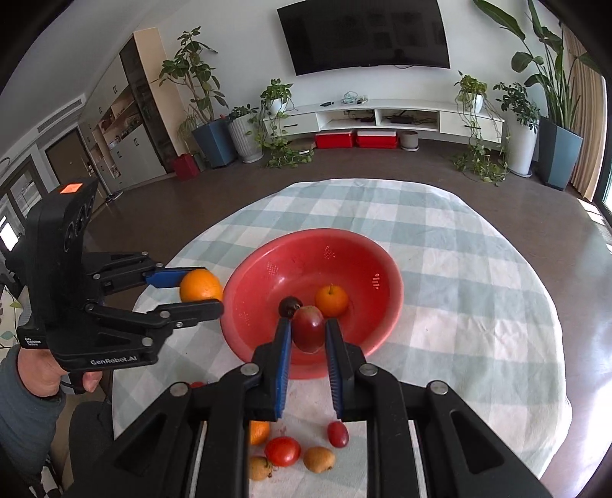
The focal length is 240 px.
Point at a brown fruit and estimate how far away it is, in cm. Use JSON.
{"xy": [319, 459], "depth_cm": 15.1}
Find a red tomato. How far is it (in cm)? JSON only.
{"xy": [283, 450], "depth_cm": 15.8}
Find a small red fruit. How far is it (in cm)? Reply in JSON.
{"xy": [309, 322], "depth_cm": 11.6}
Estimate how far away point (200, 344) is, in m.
0.28
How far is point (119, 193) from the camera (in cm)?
364.2
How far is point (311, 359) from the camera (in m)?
0.23
